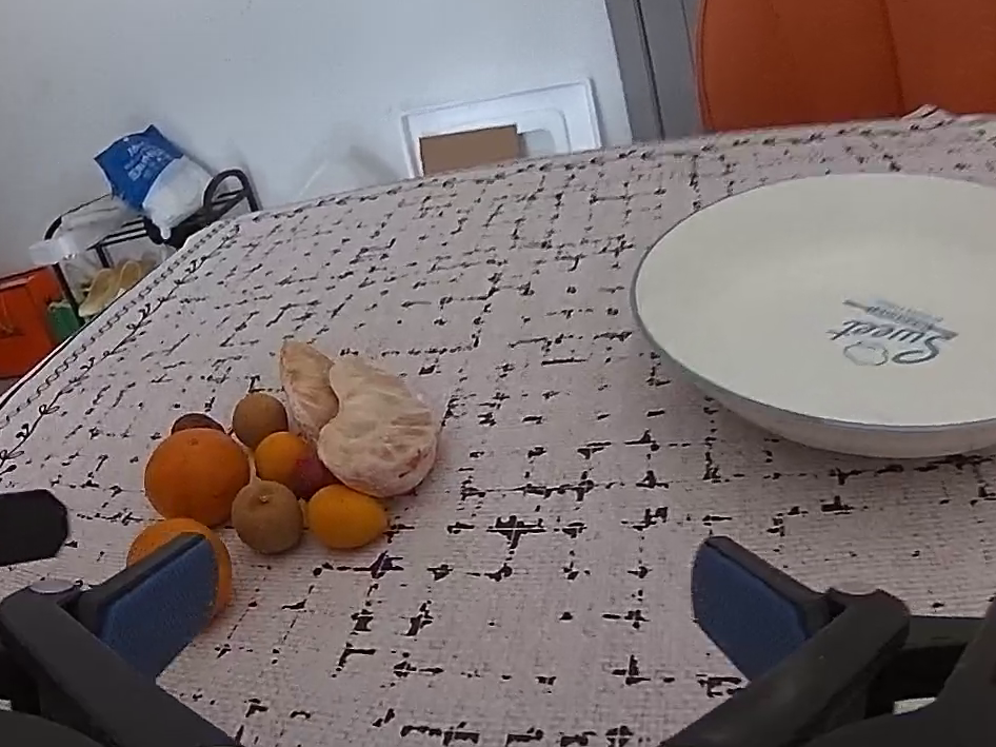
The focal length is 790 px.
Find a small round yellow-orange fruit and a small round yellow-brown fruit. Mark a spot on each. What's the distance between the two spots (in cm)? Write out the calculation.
Small round yellow-orange fruit: pixel (344, 521), depth ≈ 26.6 cm
Small round yellow-brown fruit: pixel (262, 511), depth ≈ 27.1 cm
Gap in the image plane ≈ 3.1 cm
Depth gap = 27.1 - 26.6 = 0.5 cm
Distance = √(gap in the image plane² + depth gap²) = √(3.1² + 0.5²) = 3.1 cm
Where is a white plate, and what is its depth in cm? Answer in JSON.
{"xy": [871, 316], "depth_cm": 30.0}
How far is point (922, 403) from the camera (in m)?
0.246
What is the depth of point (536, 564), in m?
0.243
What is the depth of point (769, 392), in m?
0.276
